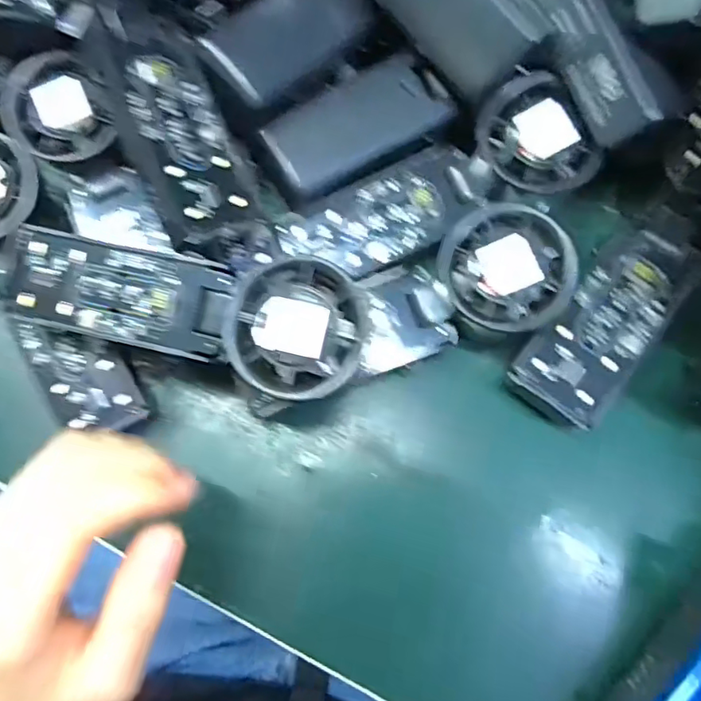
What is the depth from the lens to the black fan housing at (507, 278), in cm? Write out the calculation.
Edge pixels: (436, 269), (579, 269)
True span parallel to the image plane: about 6.8 cm
Apparent span = 579 - 436 = 143 px
Focal length: about 570 px
Distance from the camera = focal length * true span / apparent span = 570 * 6.8 / 143 = 27.1 cm
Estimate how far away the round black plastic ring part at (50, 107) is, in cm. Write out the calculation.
Edge pixels: (0, 111), (111, 112)
True span parallel to the image plane: about 5.8 cm
Apparent span = sqrt((111 - 0)^2 + (112 - 111)^2) = 111 px
Distance from the camera = focal length * true span / apparent span = 570 * 5.8 / 111 = 29.8 cm
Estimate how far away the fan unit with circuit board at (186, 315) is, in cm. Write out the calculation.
Edge pixels: (1, 298), (369, 340)
True span parallel to the image plane: about 15.9 cm
Apparent span = sqrt((369 - 1)^2 + (340 - 298)^2) = 370 px
Distance from the camera = focal length * true span / apparent span = 570 * 15.9 / 370 = 24.5 cm
